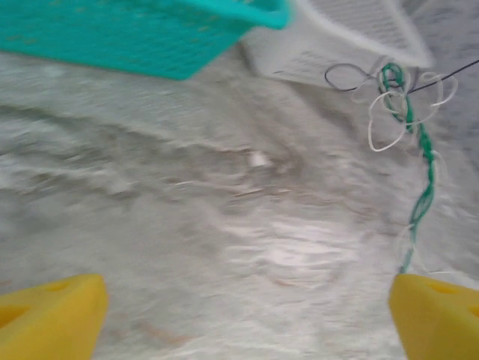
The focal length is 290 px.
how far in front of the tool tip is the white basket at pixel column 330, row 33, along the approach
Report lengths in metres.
About 0.210 m.
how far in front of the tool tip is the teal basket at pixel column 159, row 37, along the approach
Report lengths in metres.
About 0.151 m.
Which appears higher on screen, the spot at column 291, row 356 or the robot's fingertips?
The robot's fingertips.
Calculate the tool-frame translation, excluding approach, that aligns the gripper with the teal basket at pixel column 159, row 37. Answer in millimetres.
Left 60 mm, then up 73 mm.
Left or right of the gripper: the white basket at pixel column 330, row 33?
Right.
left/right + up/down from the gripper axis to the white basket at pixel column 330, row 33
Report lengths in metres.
Right 0.070 m, then up 0.077 m.
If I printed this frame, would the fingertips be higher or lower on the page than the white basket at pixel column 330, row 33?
Lower.
